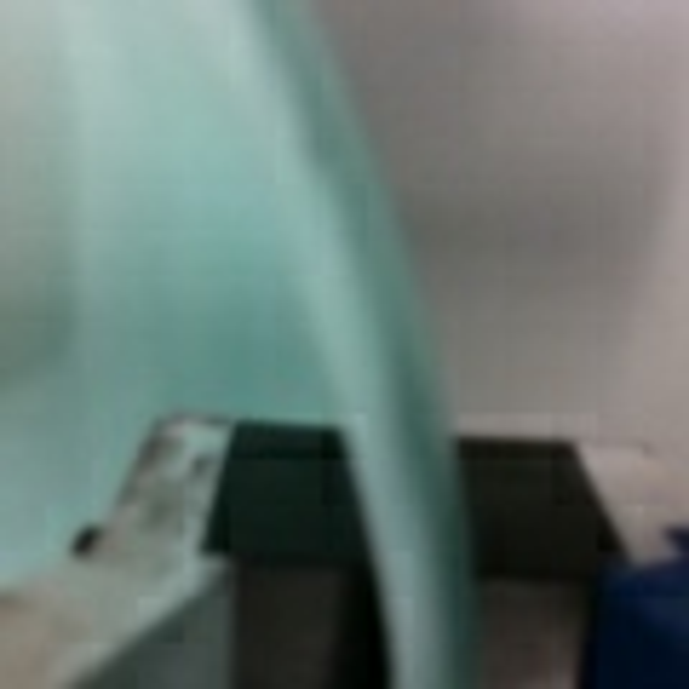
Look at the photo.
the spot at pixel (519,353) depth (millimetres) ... 170
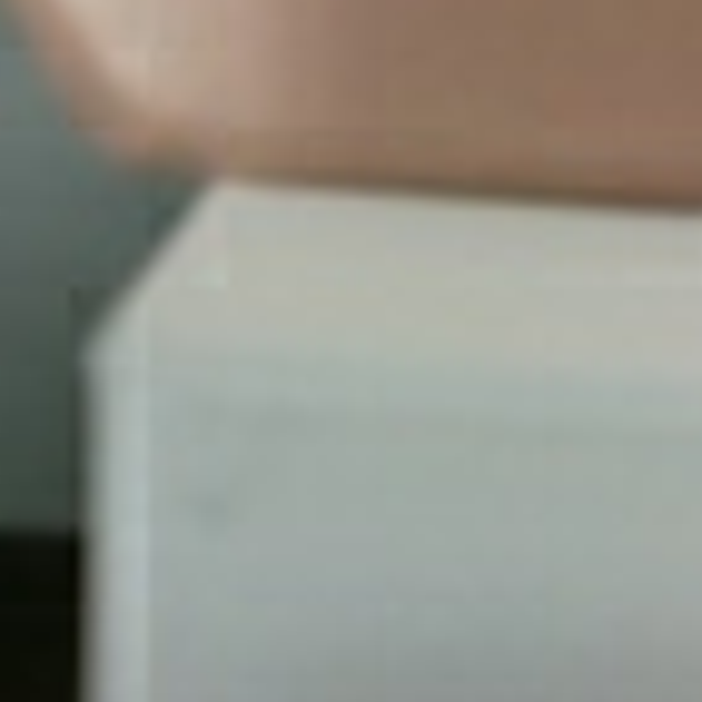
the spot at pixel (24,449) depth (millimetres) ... 103
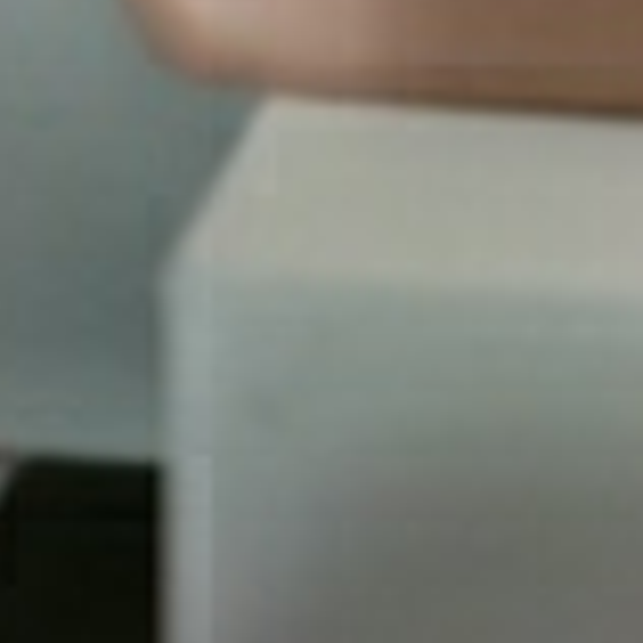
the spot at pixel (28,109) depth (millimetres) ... 122
